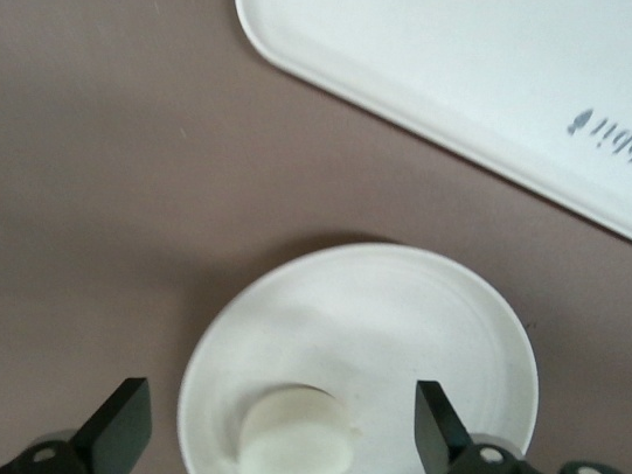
Q: Out of the surface at [405, 443] and the surface at [136, 102], which is closer in?
A: the surface at [136, 102]
Q: How far does the camera sit from the surface at [62, 272], in cm?
A: 23.5 cm
Q: From the camera, how far is the spot located at [297, 455], in cm?
A: 24.2 cm
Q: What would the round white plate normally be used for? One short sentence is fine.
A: It is normally used for serving or holding food.
Q: From this vantage point, how far off is the surface at [459, 19], in cm?
A: 22.0 cm
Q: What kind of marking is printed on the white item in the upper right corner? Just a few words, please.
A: Dark grey lettering and a small leaf-like shape
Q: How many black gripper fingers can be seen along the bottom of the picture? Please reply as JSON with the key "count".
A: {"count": 2}
